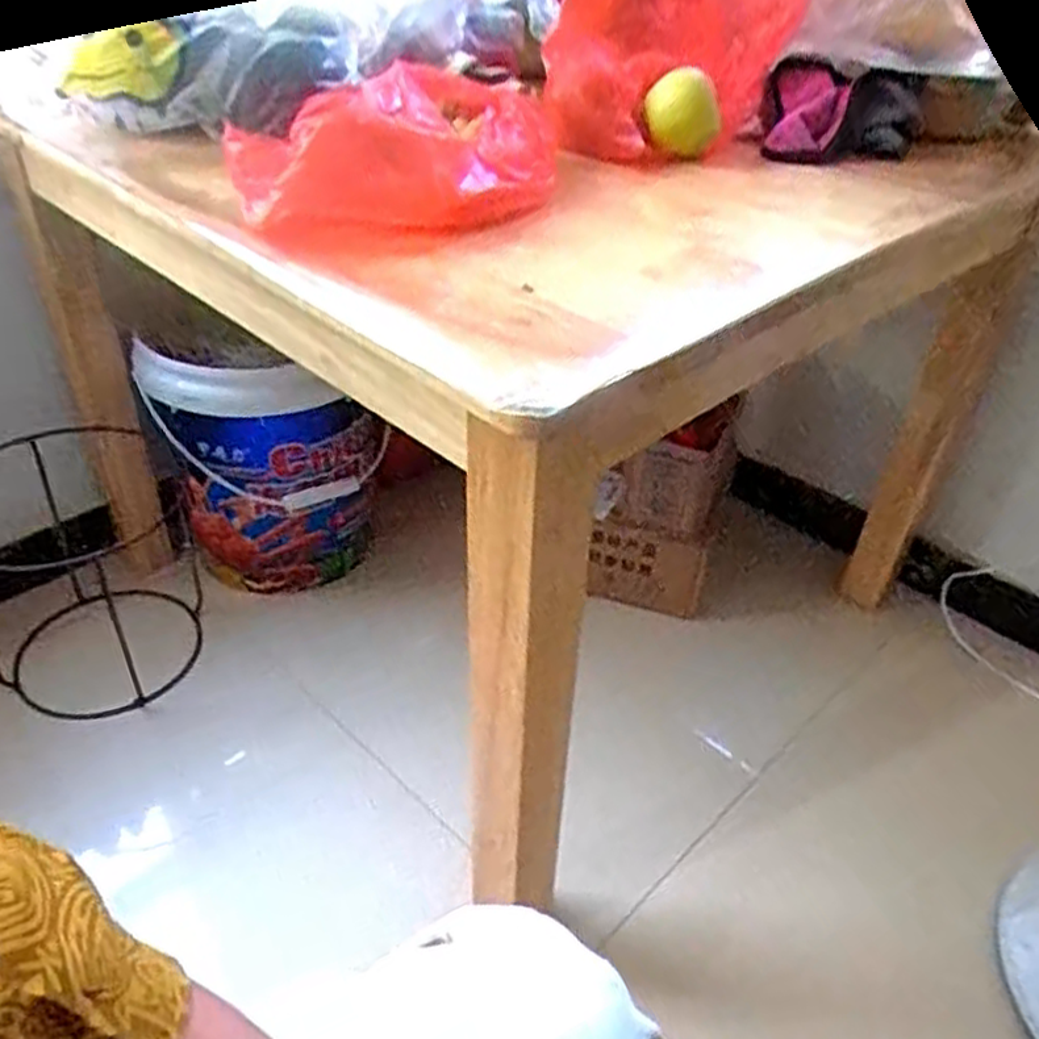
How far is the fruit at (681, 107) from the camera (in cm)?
80.1
